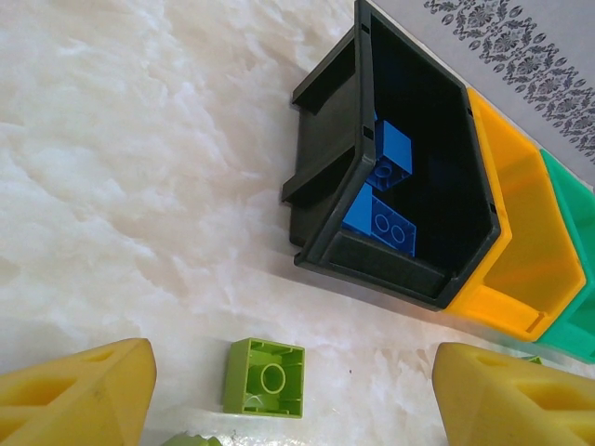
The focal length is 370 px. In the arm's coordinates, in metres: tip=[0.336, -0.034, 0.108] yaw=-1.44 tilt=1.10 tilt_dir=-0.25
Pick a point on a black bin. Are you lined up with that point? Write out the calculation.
Black bin: pixel (325, 158)
Going straight down, the gripper lands at: (168, 389)
Gap right in the image ≈ 0.052 m
Gap up in the image ≈ 0.121 m
Image right, in the arm's axes = (cos(yaw), sin(yaw)) = (cos(-1.44), sin(-1.44)) = (0.130, -0.991)
Image up, in the arm's axes = (-sin(yaw), cos(yaw)) = (0.991, 0.130)
Move = gap right · image right + gap up · image up = 0.052 · (0.130, -0.991) + 0.121 · (0.991, 0.130) = (0.127, -0.036) m
Goal = tip + move = (0.336, -0.034) + (0.127, -0.036) = (0.463, -0.070) m
Distance to move = √(0.127² + (-0.036)²) = 0.132 m
Lined up (within 0.02 m)? 0.132 ≥ 0.02, so no
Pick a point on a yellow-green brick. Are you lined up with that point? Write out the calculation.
Yellow-green brick: pixel (265, 376)
Going straight down, the gripper lands at: (168, 389)
Gap right in the image ≈ 0.041 m
Gap up in the image ≈ 0.007 m
Image right, in the arm's axes = (cos(yaw), sin(yaw)) = (cos(-1.44), sin(-1.44)) = (0.130, -0.991)
Image up, in the arm's axes = (-sin(yaw), cos(yaw)) = (0.991, 0.130)
Move = gap right · image right + gap up · image up = 0.041 · (0.130, -0.991) + 0.007 · (0.991, 0.130) = (0.012, -0.040) m
Goal = tip + move = (0.336, -0.034) + (0.012, -0.040) = (0.348, -0.074) m
Distance to move = √(0.012² + (-0.040)²) = 0.042 m
Lined up (within 0.02 m)? 0.042 ≥ 0.02, so no
